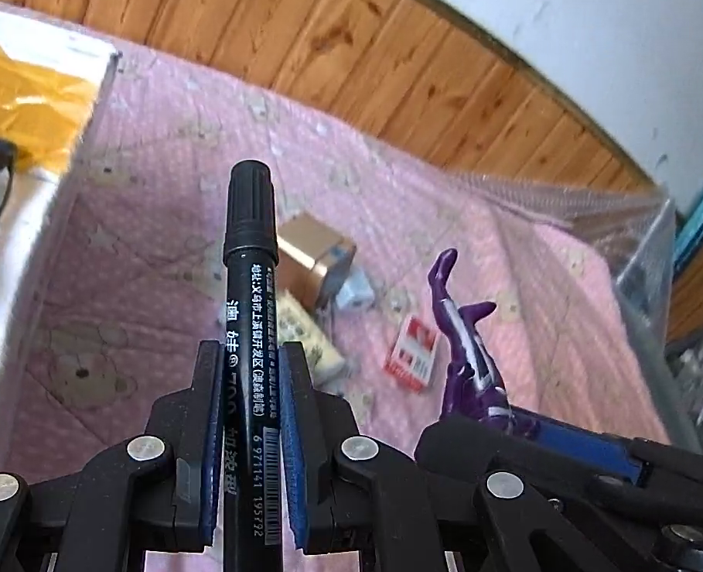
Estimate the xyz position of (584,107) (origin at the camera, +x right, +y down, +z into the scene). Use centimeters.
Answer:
(42.6, -29.1, 73.0)

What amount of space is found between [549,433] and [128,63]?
0.537 m

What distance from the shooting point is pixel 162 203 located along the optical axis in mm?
352

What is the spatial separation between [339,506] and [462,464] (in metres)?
0.044

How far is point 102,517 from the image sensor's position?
0.194 feet

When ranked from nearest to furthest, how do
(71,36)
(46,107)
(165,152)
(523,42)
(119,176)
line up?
1. (71,36)
2. (46,107)
3. (119,176)
4. (165,152)
5. (523,42)

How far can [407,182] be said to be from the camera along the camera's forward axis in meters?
0.649

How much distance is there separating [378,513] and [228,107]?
0.525m

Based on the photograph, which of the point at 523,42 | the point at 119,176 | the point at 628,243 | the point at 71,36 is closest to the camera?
the point at 71,36

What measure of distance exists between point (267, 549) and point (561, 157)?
85.7cm

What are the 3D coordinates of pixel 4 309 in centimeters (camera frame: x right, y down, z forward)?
(-19.3, 1.8, 21.8)

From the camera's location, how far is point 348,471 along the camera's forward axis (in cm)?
8.1

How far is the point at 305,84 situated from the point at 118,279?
434 millimetres

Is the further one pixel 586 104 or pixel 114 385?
pixel 586 104

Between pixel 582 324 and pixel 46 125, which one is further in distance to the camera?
pixel 582 324

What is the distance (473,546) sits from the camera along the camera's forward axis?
0.074 m

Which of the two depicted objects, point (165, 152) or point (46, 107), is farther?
point (165, 152)

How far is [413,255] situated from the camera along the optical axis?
525 mm

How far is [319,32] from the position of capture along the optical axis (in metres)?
0.558

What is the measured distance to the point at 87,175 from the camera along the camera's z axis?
0.322 metres

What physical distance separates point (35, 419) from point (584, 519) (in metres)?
0.236

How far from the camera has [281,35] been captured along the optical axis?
1.810 ft

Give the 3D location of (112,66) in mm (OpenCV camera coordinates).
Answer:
(-136, -128, 232)
